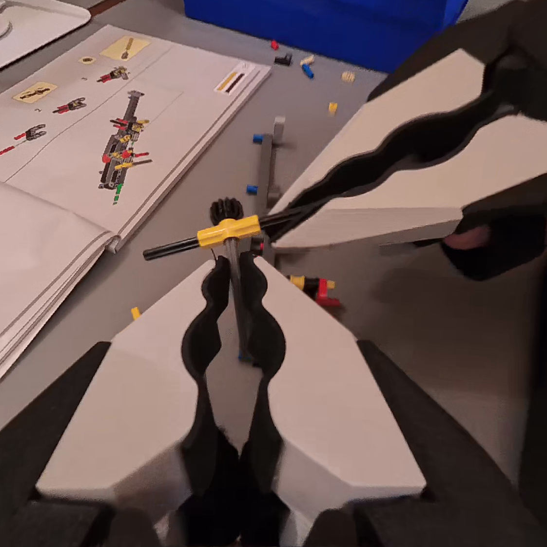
### the yellow connector at (227,232) vs the point at (116,281), which is further away
1: the point at (116,281)
2: the yellow connector at (227,232)
1: the point at (116,281)

### the point at (503,103) vs the point at (505,404), which is further away
1: the point at (505,404)
2: the point at (503,103)
1: the point at (505,404)

### the point at (176,60) vs the black axle at (174,247), which is further away
1: the point at (176,60)
2: the black axle at (174,247)
1: the point at (176,60)

### the point at (361,407) vs the point at (248,472), which is further away
1: the point at (361,407)
2: the point at (248,472)
2: the point at (248,472)

